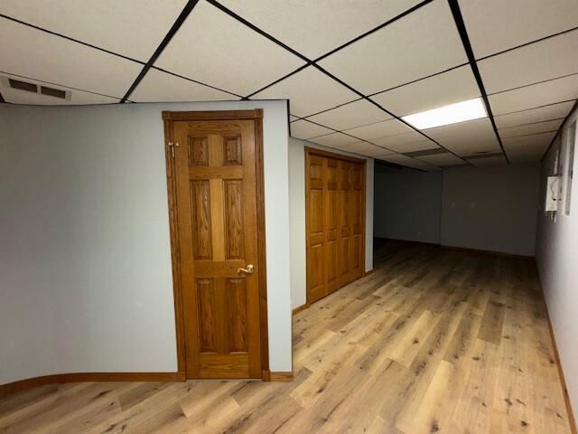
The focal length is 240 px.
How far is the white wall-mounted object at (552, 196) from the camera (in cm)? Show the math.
Opposite edges: (552, 176), (551, 211)
Physical span ≈ 39.7 cm
Apparent span = √((552 − 551)² + (211 − 176)²) = 35 px
Depth = focal length × physical span / apparent span = 240 × 39.7 / 35 = 272.2 cm
